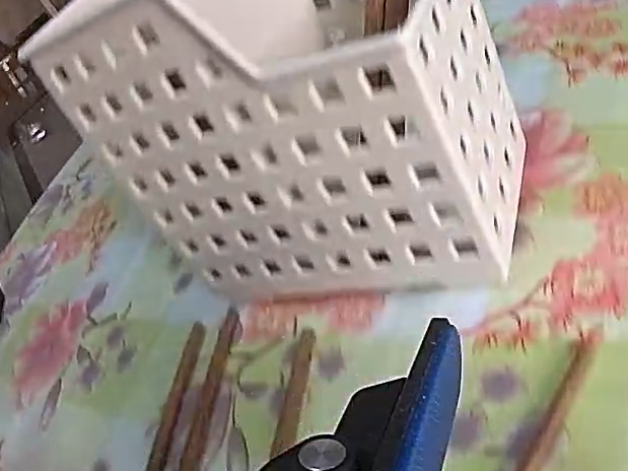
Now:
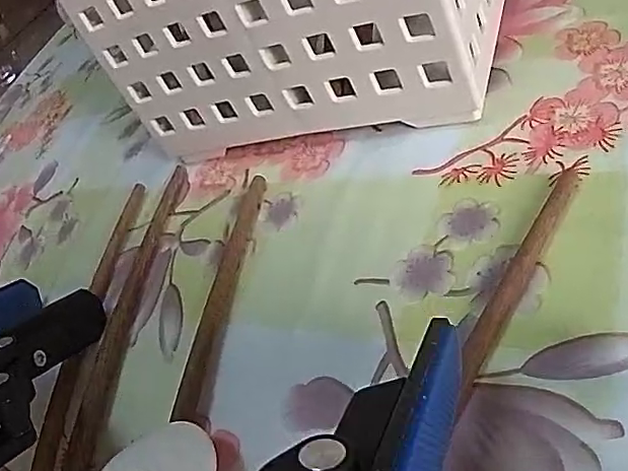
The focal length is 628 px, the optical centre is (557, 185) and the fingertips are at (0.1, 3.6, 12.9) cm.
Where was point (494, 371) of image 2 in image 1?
out of view
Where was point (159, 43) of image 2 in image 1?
[206, 212]
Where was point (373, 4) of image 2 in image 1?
[403, 195]
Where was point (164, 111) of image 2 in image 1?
[215, 264]
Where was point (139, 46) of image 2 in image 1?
[187, 212]
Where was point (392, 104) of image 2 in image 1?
[425, 270]
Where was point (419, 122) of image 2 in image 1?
[451, 282]
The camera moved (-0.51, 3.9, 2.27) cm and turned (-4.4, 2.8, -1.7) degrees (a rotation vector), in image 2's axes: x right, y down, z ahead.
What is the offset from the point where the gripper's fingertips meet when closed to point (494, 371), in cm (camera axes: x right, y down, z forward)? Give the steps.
Match in image 1: out of view, so can't triangulate
Depth ~ 14.5 cm
Right of the camera = (x - centre x) * depth / focal length = (494 - 557) * 14.5 / 628 = -1.5 cm
Down from the camera = (y - centre y) * depth / focal length = (371 - 185) * 14.5 / 628 = 4.3 cm
Offset = (right, down, depth) - fingertips = (-1.5, 4.3, 14.5) - (0.1, 3.6, 12.9) = (-1.6, 0.7, 1.6) cm
Would the fingertips close on that exact spot? maybe
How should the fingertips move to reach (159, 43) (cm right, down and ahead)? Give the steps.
Match in image 1: (206, 212)
Lens distortion: too large to triangulate
Depth ~ 18.1 cm
Right of the camera ~ -13.7 cm
Down from the camera ~ -4.9 cm
Offset = (right, down, depth) - fingertips = (-13.7, -4.9, 18.1) - (0.1, 3.6, 12.9) = (-13.8, -8.5, 5.2) cm
Would the fingertips close on that exact spot? no
